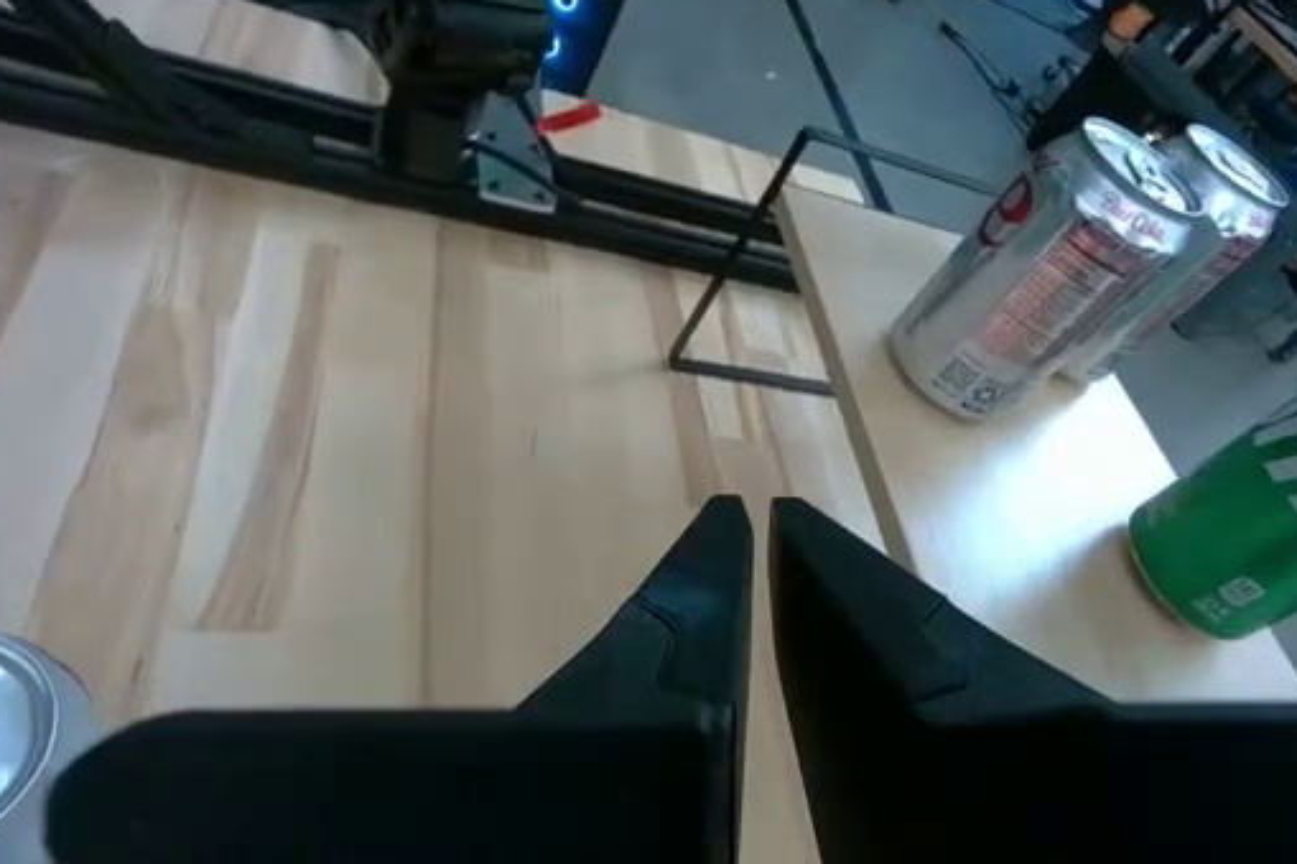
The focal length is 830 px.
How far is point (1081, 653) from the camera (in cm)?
30.6
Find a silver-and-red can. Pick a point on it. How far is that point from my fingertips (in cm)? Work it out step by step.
Where the fingertips would meet: pixel (775, 536), depth ≈ 10.9 cm
Silver-and-red can: pixel (1084, 230), depth ≈ 30.3 cm
Ahead = object depth − fingertip depth = 30.3 − 10.9 = 19.4 cm
Right of the fingertips ≈ 13.3 cm
Down from the fingertips ≈ -7.9 cm
Total distance = √(ahead² + right² + down²) = √(19.4² + 13.3² + (-7.9)²) = 24.8 cm
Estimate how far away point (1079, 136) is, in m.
0.304
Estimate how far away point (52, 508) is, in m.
0.326
